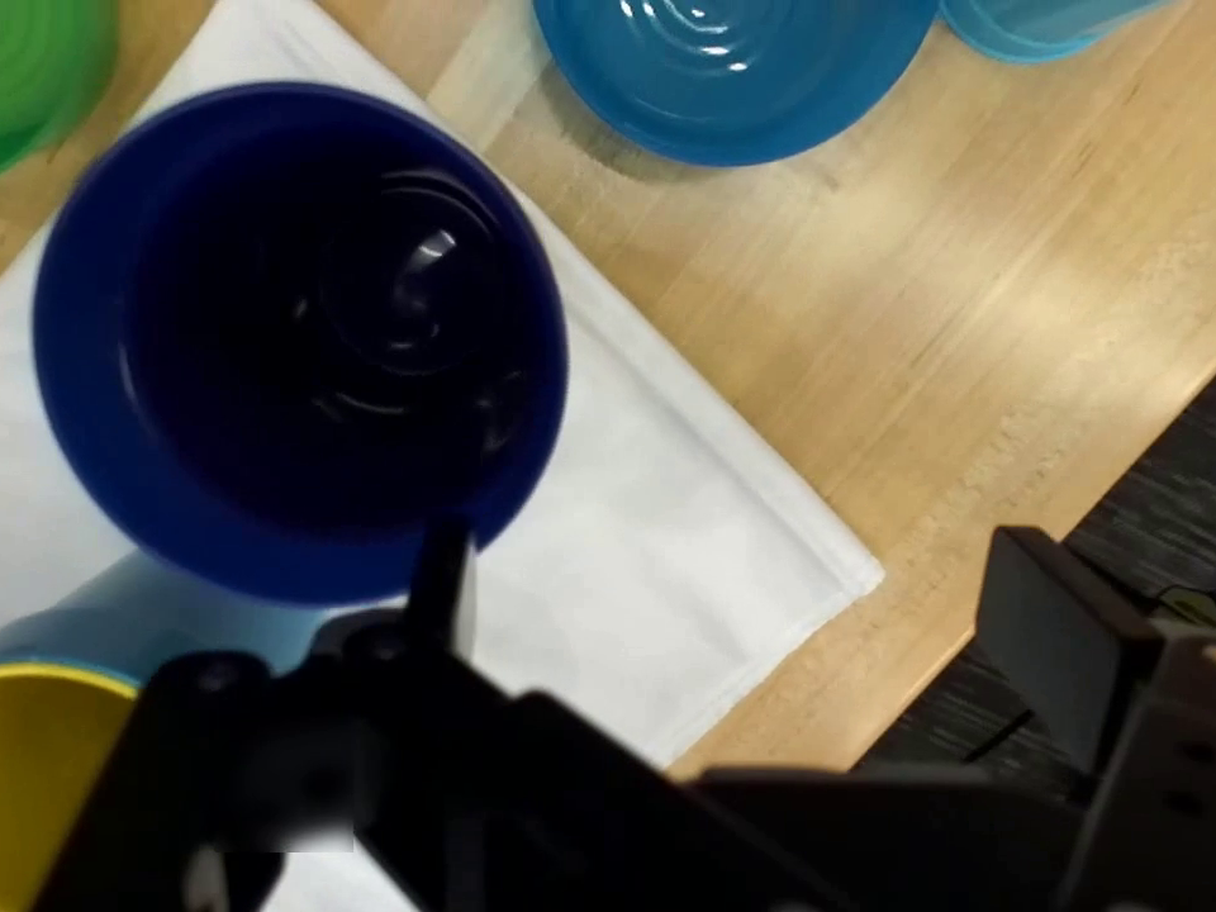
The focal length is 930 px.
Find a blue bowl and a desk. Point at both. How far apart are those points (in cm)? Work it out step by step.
Blue bowl: pixel (728, 89), depth ≈ 31.2 cm
Desk: pixel (831, 278), depth ≈ 33.1 cm
Gap in the image plane ≈ 7.2 cm
Depth gap = 33.1 - 31.2 = 1.9 cm
Total distance = sqrt(gap in the image plane^2 + depth gap^2) = sqrt(7.2^2 + 1.9^2) = 7.4 cm
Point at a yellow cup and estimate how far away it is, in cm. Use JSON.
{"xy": [8, 772], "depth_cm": 24.3}
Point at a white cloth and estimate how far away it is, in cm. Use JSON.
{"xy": [665, 546], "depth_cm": 35.5}
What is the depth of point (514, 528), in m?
0.35
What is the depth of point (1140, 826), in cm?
7.8
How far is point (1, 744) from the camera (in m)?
0.24
